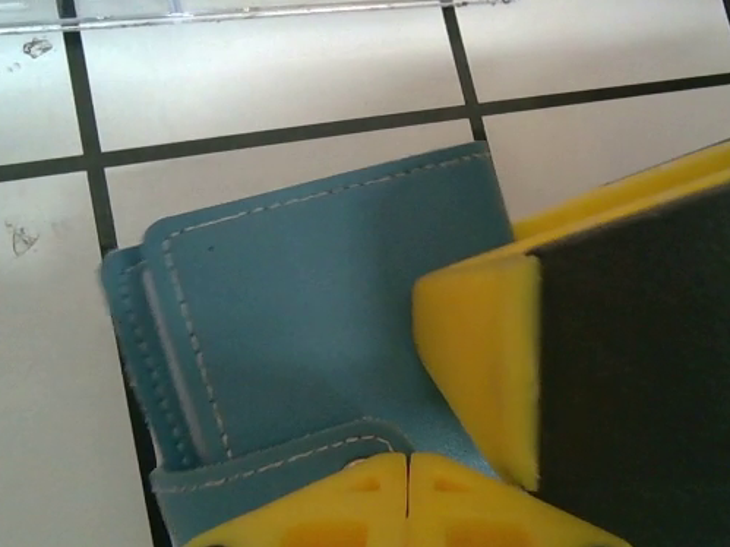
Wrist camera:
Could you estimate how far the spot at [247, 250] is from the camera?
The camera is 11 cm from the spot at [247, 250].
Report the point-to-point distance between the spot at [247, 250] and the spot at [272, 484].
My estimate is 4 cm.
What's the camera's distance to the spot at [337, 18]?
Maybe 16 cm.
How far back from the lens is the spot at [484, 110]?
Looks like 16 cm.
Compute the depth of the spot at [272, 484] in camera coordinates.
It's 11 cm away.
